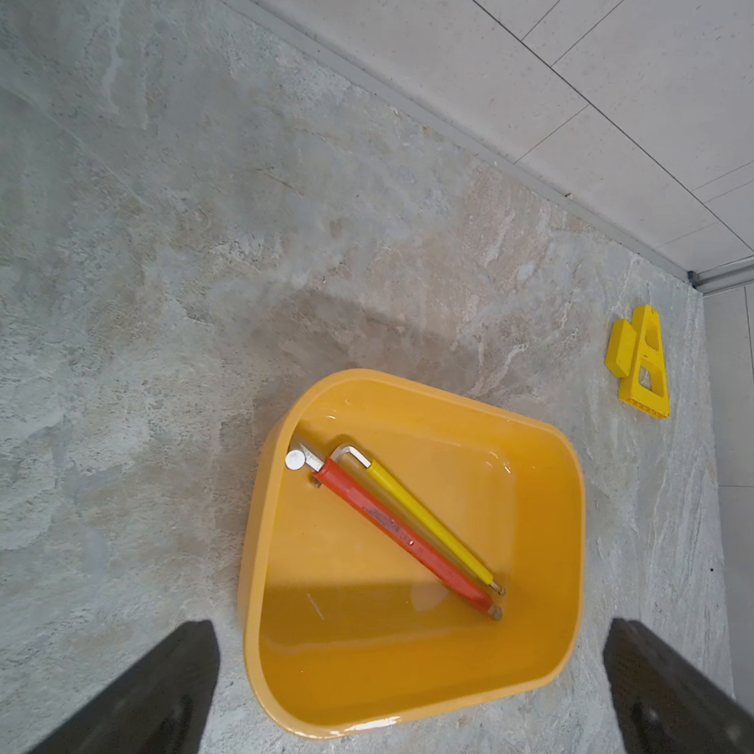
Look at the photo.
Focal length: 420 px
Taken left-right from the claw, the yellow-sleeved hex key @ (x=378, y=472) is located 0.023 m to the left.
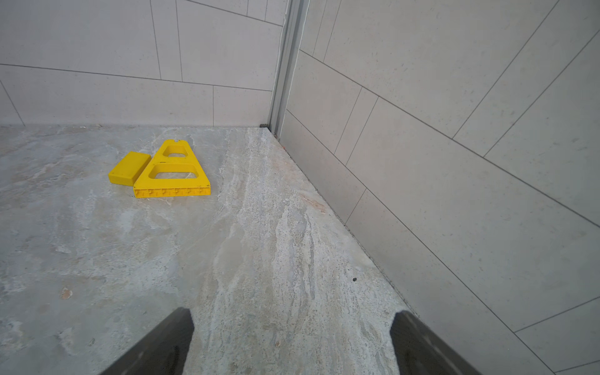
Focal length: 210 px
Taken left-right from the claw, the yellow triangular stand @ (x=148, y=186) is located 0.202 m to the left.
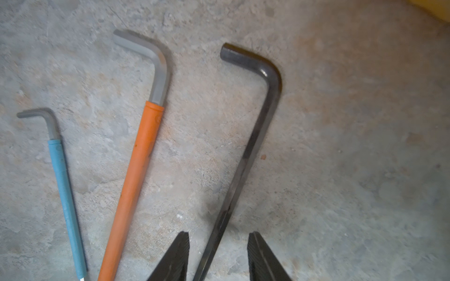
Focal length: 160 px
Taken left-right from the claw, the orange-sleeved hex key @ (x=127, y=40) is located 0.062 m to the left.
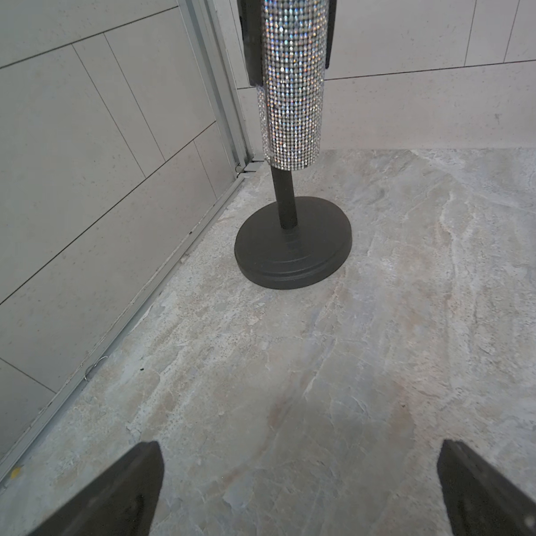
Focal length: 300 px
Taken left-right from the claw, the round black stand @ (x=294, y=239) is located 0.006 m to the left.
